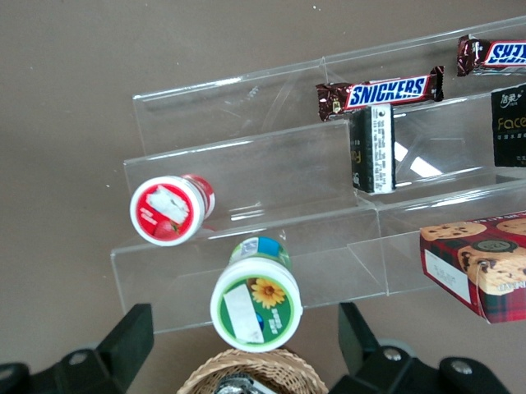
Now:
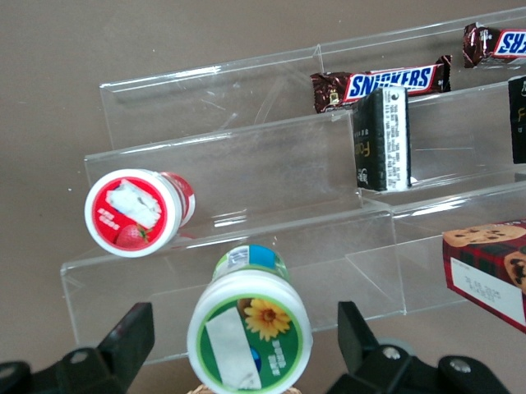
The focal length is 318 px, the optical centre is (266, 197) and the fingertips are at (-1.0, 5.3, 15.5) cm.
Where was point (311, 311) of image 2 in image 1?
[309, 291]
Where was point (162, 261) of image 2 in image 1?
[190, 248]
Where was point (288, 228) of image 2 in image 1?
[290, 223]
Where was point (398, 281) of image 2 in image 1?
[382, 268]
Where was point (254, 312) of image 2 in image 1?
[258, 288]
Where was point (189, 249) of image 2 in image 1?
[210, 239]
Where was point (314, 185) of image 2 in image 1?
[316, 185]
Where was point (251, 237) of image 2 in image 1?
[261, 230]
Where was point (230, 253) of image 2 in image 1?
[243, 243]
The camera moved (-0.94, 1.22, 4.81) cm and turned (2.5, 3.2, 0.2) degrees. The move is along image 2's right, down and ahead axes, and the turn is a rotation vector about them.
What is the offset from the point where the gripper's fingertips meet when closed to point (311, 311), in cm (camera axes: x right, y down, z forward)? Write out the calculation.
Match in image 1: (309, 291)
Lens distortion: small
Without the rotation = (309, 291) rotated by (-2.5, -3.2, -0.2) degrees = (292, 306)
Shift in x = 292 − 311 = -19 px
Pixels from centre = 292 − 266 = 26 px
Depth = (focal length × move right − pixels from centre × move ahead) ÷ shift = (318 × (-0.94) − 26 × 4.81) ÷ (-19) = (-298.92 − 125.06) ÷ (-19) = -423.98 ÷ (-19) = 22.3 cm
Right of the camera = (x − centre x) × depth ÷ focal length = (311 − 266) × 22.3 ÷ 318 = 3.2 cm
Down from the camera = (y − centre y) × depth ÷ focal length = (311 − 197) × 22.3 ÷ 318 = 8.0 cm
From the fingertips = (right, down, depth) − fingertips = (3.2, 8.0, 22.3) − (-1.0, 5.3, 15.5) = (4.2, 2.7, 6.8) cm
Between the fingers? no
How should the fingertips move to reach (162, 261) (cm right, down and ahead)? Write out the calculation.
Match in image 1: (190, 248)
Lens distortion: small
Without the rotation = (190, 248) rotated by (-2.5, -3.2, -0.2) degrees = (170, 264)
Shift in x = 170 − 162 = 8 px, too small to triangulate
Depth ≈ 21.3 cm
Right of the camera = (x − centre x) × depth ÷ focal length = (162 − 266) × 21.3 ÷ 318 = -7.0 cm
Down from the camera = (y − centre y) × depth ÷ focal length = (261 − 197) × 21.3 ÷ 318 = 4.3 cm
From the fingertips = (right, down, depth) − fingertips = (-7.0, 4.3, 21.3) − (-1.0, 5.3, 15.5) = (-6.0, -1.0, 5.8) cm
Between the fingers? no
